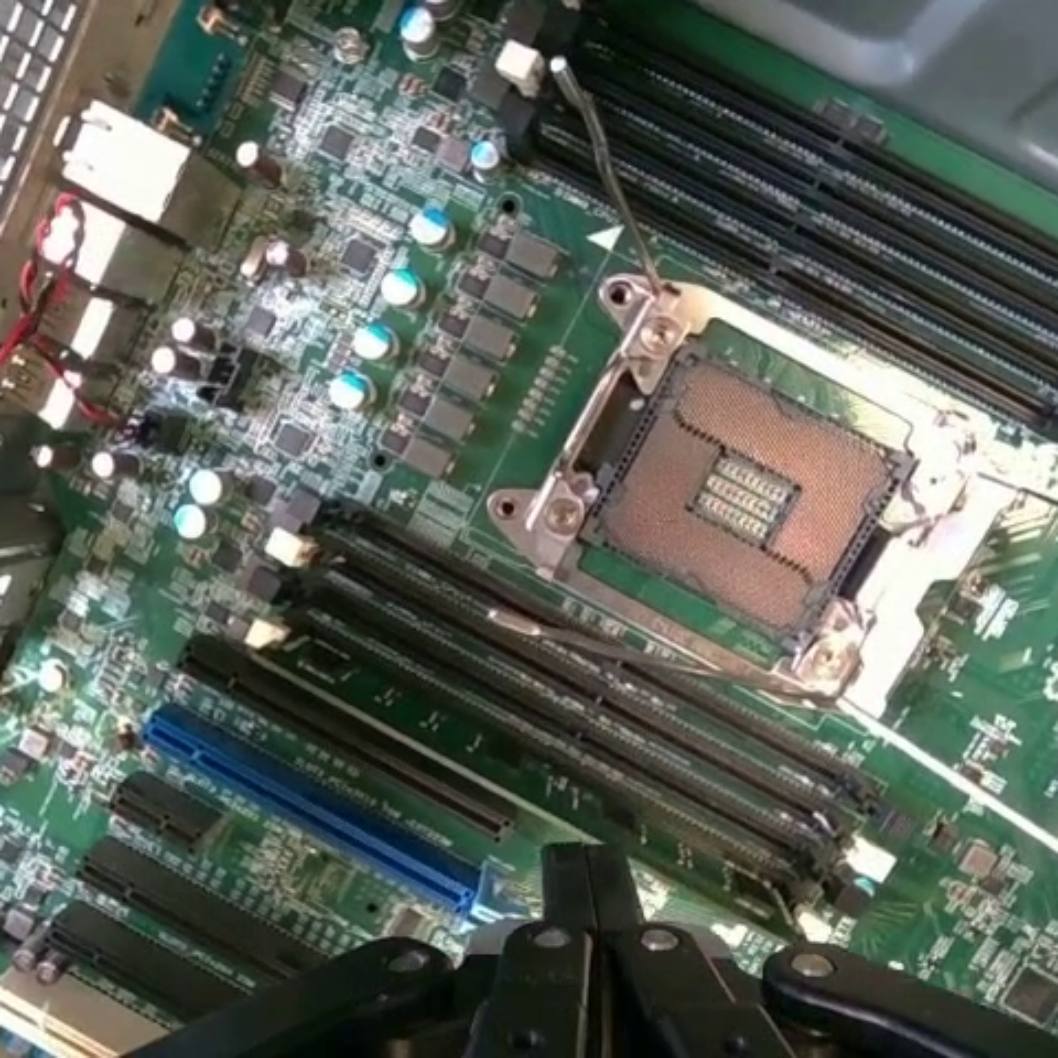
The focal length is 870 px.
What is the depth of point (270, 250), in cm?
19.5
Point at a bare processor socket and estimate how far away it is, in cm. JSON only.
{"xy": [757, 494], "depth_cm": 20.3}
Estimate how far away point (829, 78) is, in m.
0.19
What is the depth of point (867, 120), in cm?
19.2
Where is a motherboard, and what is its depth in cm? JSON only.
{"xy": [338, 331], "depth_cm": 20.8}
